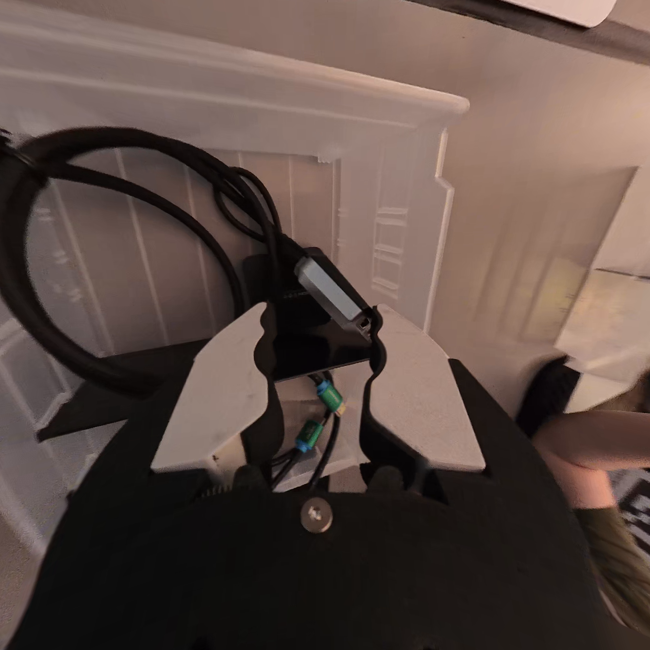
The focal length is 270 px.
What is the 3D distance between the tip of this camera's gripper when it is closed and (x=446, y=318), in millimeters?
233

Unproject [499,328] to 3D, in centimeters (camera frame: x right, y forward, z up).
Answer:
(24.1, 37.6, -0.4)

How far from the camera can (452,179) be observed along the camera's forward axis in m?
0.254

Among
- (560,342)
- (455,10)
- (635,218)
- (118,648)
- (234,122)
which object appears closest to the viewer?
(118,648)

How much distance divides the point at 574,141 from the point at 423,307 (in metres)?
0.311

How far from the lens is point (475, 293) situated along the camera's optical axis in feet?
1.077

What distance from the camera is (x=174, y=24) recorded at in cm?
14.8

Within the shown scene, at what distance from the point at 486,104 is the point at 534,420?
0.511 meters

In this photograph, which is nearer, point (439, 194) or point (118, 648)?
point (118, 648)

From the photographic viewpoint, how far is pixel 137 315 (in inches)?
7.61

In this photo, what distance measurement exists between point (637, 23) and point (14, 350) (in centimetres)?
55.7

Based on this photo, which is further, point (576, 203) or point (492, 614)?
point (576, 203)

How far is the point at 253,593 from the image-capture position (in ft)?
0.135

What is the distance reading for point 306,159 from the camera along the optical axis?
0.655 ft

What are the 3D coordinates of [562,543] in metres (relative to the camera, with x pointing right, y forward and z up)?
(0.043, 0.050, -0.040)

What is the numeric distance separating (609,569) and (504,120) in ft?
2.137

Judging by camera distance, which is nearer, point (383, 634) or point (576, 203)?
point (383, 634)

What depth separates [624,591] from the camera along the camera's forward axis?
1.327 feet

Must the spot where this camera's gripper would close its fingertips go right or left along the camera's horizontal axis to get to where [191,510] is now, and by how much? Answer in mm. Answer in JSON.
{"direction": "left", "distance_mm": 24}

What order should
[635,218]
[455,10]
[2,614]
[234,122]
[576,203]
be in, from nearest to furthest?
[234,122]
[455,10]
[2,614]
[576,203]
[635,218]

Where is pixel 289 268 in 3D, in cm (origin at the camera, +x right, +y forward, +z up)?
(-2.8, 21.1, 4.3)

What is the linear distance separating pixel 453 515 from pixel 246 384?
0.060 m

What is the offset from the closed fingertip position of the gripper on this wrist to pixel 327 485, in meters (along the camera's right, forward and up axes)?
(0.004, 0.198, -0.210)

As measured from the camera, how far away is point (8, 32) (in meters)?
0.070

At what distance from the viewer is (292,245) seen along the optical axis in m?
0.202

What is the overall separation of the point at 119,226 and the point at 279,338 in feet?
0.413

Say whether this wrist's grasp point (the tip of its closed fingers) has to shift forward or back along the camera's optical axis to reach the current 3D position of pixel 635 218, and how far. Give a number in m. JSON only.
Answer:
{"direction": "forward", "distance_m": 0.217}
